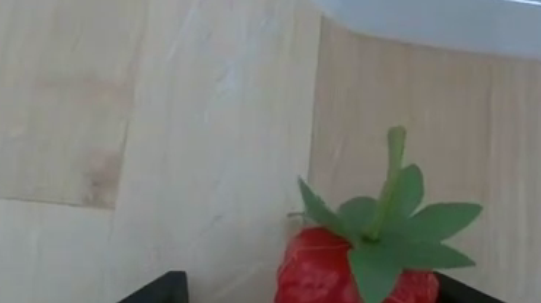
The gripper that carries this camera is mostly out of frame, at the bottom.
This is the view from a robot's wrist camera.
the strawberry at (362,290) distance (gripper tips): 0.030m
